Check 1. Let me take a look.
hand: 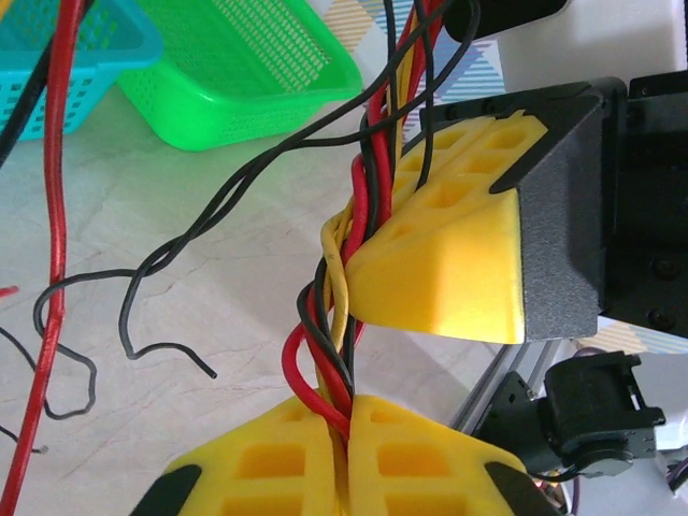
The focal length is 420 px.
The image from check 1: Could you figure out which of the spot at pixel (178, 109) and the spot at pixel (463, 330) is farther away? spot at pixel (178, 109)
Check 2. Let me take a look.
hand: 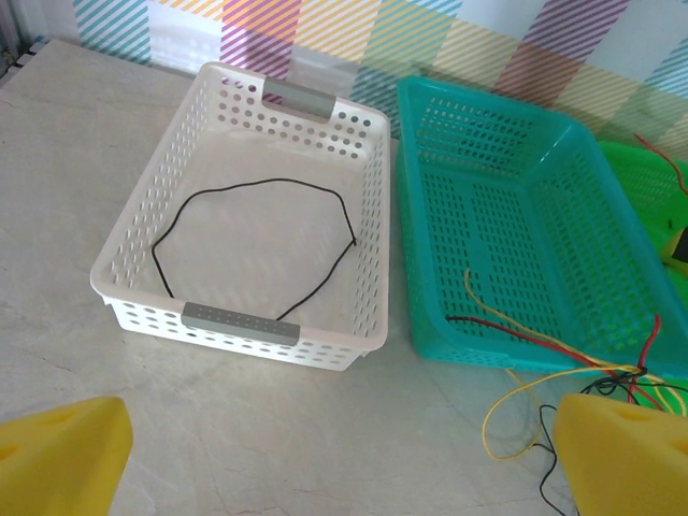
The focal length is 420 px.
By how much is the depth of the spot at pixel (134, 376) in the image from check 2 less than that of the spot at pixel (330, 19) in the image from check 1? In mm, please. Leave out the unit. 422
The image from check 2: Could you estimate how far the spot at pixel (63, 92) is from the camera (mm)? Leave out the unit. 473
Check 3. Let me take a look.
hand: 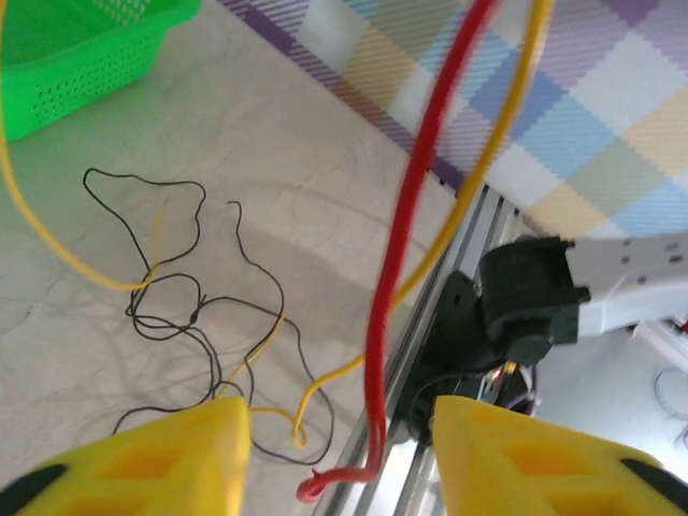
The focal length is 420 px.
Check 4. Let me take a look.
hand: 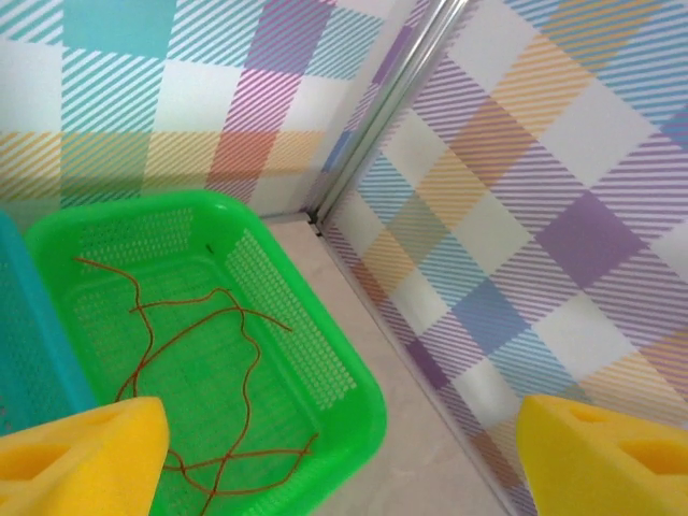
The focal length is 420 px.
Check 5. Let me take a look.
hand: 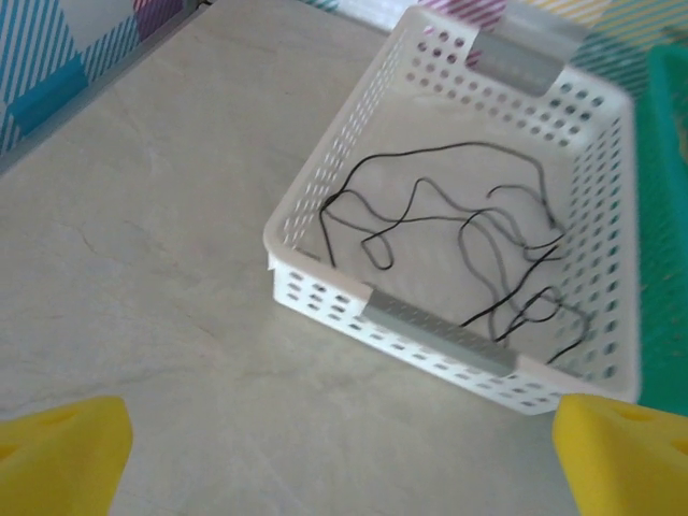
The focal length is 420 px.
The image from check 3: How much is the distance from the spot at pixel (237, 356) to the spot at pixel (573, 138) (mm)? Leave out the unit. 510
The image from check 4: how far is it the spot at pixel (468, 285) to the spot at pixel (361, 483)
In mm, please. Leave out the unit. 310
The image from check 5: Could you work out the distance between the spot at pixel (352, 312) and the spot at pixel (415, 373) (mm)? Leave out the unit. 72
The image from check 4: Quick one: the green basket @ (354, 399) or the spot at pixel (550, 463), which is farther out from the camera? green basket @ (354, 399)
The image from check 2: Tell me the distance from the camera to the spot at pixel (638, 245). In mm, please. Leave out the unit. 422
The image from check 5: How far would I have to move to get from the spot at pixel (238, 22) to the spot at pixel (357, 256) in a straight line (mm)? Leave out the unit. 307
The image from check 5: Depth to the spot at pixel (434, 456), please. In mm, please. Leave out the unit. 257
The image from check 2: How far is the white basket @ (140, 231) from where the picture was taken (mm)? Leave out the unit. 337
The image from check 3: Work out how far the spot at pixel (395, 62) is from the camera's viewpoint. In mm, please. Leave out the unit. 594
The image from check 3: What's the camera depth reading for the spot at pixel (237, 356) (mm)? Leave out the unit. 327
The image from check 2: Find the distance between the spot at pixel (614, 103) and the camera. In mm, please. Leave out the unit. 556
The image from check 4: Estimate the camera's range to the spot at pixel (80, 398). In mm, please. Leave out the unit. 321
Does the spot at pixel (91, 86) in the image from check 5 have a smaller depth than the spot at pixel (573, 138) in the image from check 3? yes
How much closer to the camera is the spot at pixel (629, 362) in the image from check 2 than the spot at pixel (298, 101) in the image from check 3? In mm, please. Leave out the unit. 211
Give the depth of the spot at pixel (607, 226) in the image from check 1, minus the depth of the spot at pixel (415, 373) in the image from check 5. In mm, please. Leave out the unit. -170
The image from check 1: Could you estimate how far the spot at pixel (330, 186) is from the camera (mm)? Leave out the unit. 507
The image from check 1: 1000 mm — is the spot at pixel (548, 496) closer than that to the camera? yes
